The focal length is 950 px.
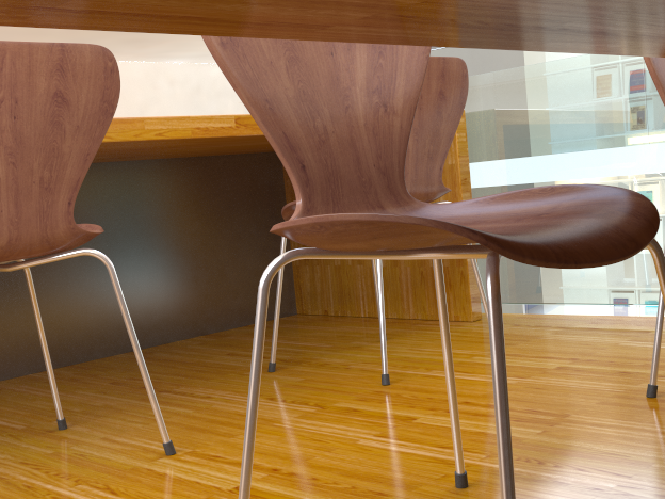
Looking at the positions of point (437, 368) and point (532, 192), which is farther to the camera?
point (437, 368)

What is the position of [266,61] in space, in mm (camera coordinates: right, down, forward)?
(-72, -206, 1036)

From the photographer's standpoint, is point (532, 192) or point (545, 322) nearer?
point (532, 192)

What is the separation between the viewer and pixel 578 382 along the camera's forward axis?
6.14 feet

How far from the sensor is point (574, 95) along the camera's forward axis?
8.50ft

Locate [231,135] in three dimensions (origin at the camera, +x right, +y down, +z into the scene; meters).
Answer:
(-0.22, -0.25, 2.10)

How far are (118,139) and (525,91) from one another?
1274mm

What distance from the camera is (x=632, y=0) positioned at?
0.80m

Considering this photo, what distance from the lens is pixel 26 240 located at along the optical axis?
1457 millimetres

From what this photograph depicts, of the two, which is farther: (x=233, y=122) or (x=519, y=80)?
(x=519, y=80)

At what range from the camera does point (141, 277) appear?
2.77m

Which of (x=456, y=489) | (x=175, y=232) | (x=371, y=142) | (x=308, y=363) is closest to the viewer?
(x=371, y=142)

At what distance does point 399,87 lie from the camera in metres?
1.19

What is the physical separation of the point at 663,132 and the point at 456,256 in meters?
1.65

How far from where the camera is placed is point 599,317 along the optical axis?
8.58 feet

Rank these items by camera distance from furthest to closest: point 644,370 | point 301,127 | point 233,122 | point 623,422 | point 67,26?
point 233,122
point 644,370
point 623,422
point 301,127
point 67,26

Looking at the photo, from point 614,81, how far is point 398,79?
4.93ft

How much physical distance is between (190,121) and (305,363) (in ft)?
2.23

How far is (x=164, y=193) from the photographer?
284cm

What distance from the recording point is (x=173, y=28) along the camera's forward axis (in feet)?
2.28

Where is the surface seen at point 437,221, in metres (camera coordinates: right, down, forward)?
(0.09, -0.02, 0.81)

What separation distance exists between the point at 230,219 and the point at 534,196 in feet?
6.45

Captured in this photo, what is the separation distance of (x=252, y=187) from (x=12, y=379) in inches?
40.1
